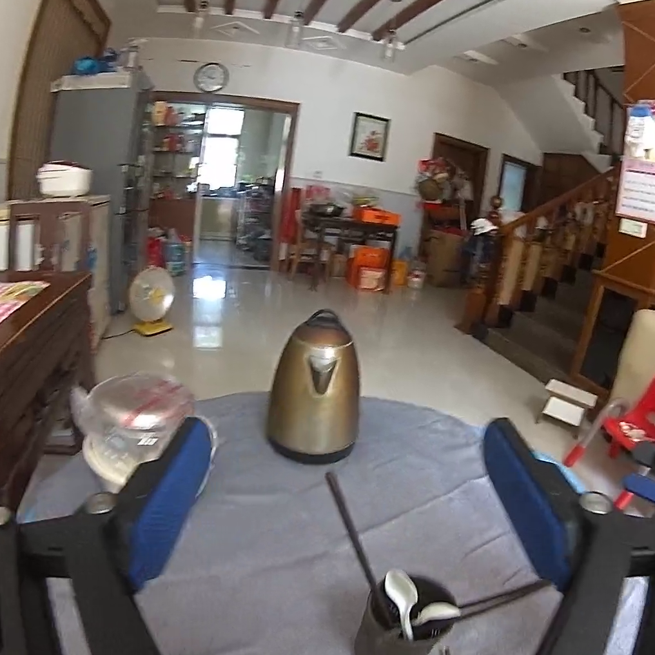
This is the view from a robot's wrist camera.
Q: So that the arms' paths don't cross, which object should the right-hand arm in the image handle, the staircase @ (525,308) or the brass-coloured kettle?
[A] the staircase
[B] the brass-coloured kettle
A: [A]
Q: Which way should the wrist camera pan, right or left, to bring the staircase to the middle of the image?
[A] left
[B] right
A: [B]
